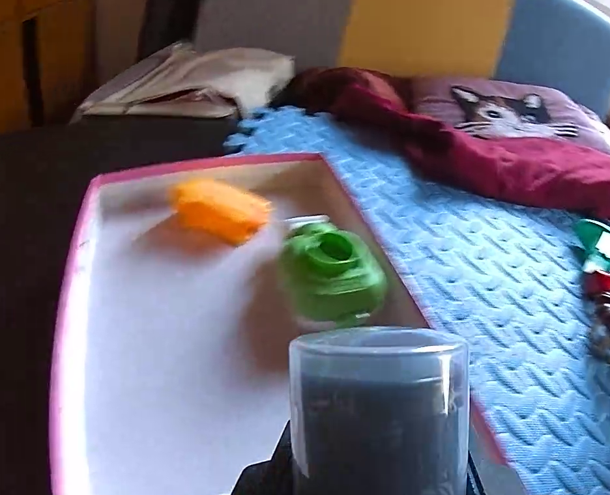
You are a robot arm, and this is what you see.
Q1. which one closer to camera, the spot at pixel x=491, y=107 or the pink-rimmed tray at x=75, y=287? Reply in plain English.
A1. The nearer one is the pink-rimmed tray at x=75, y=287.

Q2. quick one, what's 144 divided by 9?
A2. 144 divided by 9 is 16.

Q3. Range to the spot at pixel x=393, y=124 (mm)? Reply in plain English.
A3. The depth is 433 mm.

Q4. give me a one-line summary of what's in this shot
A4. A shallow white tray with a pink rim holds an orange object and a green object, next to a blue textured mat with a maroon cloth and a cat-face cushion on it, with a clear-rimmed cylindrical part in the foreground.

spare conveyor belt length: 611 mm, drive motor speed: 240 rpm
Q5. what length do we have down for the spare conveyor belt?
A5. The spare conveyor belt is 611 mm long.

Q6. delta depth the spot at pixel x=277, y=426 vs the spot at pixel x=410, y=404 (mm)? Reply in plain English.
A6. That's about 101 mm.

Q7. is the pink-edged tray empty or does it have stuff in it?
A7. It has stuff in it, though most of its floor is bare.

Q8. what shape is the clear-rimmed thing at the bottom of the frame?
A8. cylindrical, with a round top

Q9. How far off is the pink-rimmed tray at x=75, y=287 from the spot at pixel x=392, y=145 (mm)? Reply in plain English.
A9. I'd say 347 mm.

